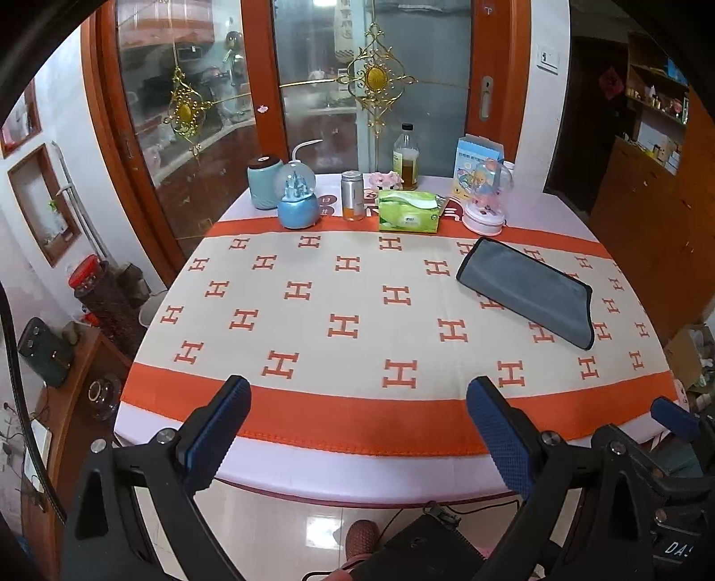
How far away does the spot at pixel (304, 463) sit from the point where this was shot in centimetres? Number only. 29.9
Check whether the distance from the camera to the spot at pixel (438, 465) is below 13 cm. Write 1 for yes and 0 for no. 0
Tell me the distance between the camera and the spot at pixel (452, 204). (Unit: centimetres) Number only. 70.3
Give an estimate of the distance between the spot at pixel (419, 225) and the spot at pixel (452, 204). (Unit: centimetres) Number only. 20.7
Need depth of the spot at pixel (419, 225) from the camera. (Unit: centimetres) Number only. 58.1
What is the depth value of the spot at pixel (317, 312) in centimetres? Number only. 46.0
Is the distance from the camera to the spot at pixel (355, 367) smaller than the distance from the camera to the spot at pixel (199, 192)? Write 1 for yes and 0 for no. 1
